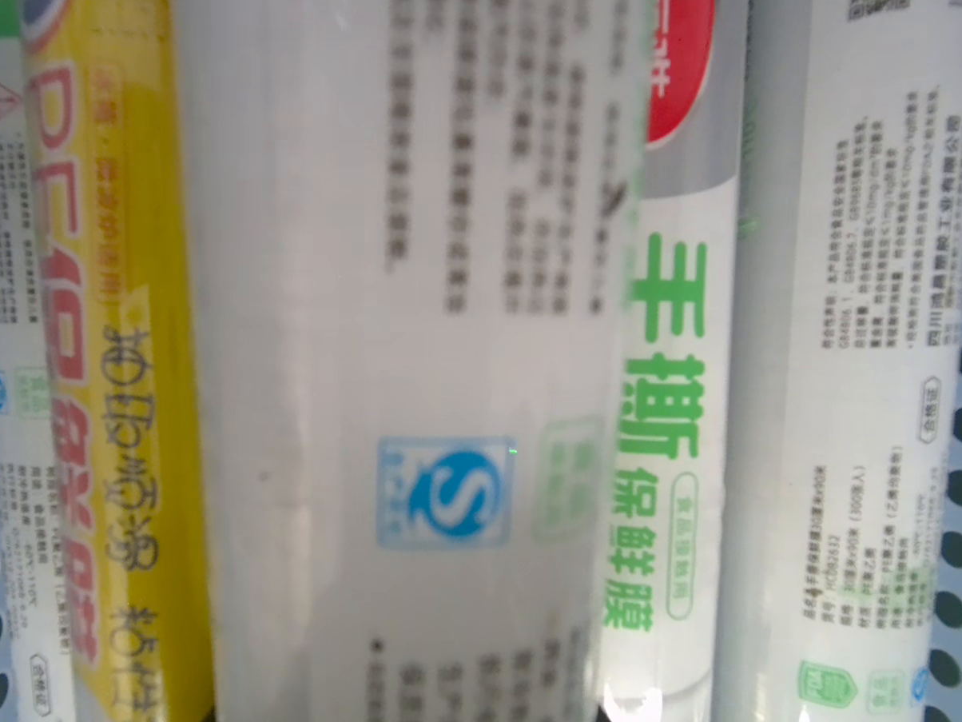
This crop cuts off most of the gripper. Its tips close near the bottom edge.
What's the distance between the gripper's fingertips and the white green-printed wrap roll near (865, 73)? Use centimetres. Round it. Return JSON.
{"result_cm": 14}

